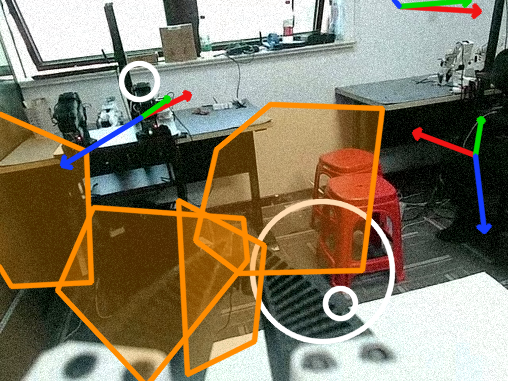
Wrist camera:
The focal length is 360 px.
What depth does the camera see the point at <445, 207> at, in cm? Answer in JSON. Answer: {"estimate_cm": 223}
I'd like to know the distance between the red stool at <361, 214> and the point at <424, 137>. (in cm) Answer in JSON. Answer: {"estimate_cm": 104}
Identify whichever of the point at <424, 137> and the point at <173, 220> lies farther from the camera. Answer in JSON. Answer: {"estimate": "point at <424, 137>"}
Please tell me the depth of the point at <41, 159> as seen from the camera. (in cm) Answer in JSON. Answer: {"estimate_cm": 148}
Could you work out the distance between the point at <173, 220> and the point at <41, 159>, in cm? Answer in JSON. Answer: {"estimate_cm": 60}
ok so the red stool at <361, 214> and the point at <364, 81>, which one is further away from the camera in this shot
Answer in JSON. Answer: {"estimate": "point at <364, 81>"}
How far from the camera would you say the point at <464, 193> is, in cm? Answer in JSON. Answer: {"estimate_cm": 177}
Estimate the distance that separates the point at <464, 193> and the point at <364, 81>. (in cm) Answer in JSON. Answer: {"estimate_cm": 94}
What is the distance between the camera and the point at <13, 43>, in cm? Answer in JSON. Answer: {"estimate_cm": 179}
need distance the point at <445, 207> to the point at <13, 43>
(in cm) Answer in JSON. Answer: {"estimate_cm": 257}
